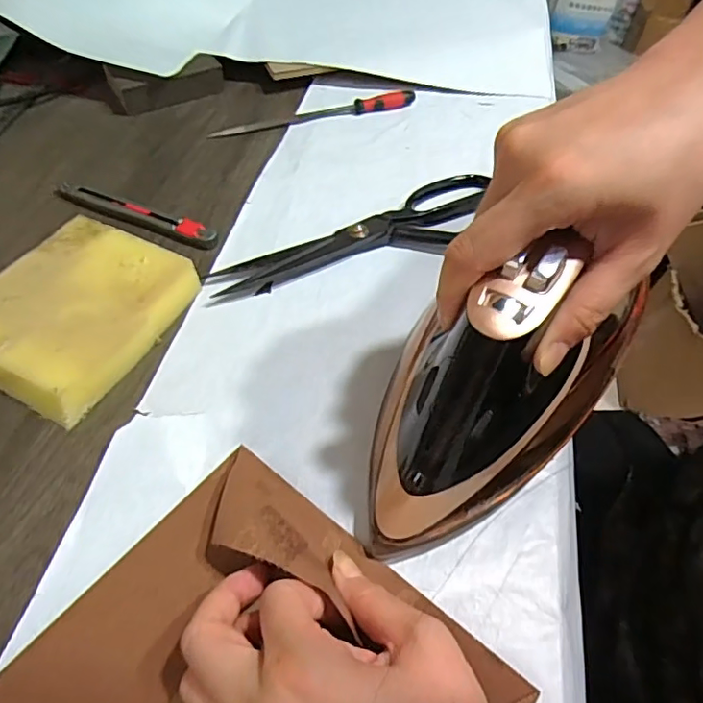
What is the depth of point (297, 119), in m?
0.508
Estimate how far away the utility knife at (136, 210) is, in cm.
42.1
